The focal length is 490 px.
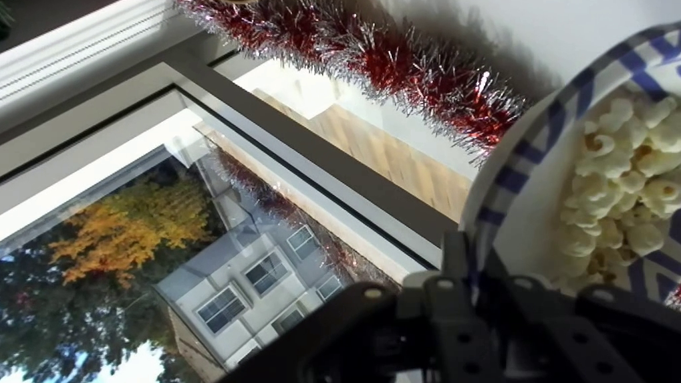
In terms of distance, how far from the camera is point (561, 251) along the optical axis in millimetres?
188

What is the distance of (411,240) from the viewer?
63.1 cm

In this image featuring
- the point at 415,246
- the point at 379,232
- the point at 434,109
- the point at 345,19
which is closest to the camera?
the point at 434,109

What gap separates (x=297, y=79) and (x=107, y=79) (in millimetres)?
463

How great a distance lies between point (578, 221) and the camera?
0.182 m

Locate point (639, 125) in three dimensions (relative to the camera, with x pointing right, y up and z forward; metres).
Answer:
(0.107, 0.023, 0.169)

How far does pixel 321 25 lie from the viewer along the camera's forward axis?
51.7cm

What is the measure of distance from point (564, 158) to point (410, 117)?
32.3 cm

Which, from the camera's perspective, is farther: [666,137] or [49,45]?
[49,45]

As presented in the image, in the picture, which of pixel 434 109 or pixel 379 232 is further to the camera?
pixel 379 232

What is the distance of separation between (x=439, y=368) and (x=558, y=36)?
34.9 centimetres

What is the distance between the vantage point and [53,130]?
0.892 m

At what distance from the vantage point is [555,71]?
386 mm

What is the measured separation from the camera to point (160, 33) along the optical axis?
943mm

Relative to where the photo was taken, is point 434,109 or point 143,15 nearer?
point 434,109

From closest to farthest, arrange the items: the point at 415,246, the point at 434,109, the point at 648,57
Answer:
1. the point at 648,57
2. the point at 434,109
3. the point at 415,246

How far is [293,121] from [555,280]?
0.643m

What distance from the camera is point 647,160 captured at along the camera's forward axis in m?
0.175

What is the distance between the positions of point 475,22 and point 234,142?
0.600 m

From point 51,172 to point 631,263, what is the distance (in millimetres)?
970

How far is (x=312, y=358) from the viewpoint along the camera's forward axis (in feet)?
0.320

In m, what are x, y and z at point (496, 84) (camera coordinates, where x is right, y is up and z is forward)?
(0.137, 0.094, 0.423)

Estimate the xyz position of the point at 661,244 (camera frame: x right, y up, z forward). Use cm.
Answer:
(12.5, -2.1, 18.2)
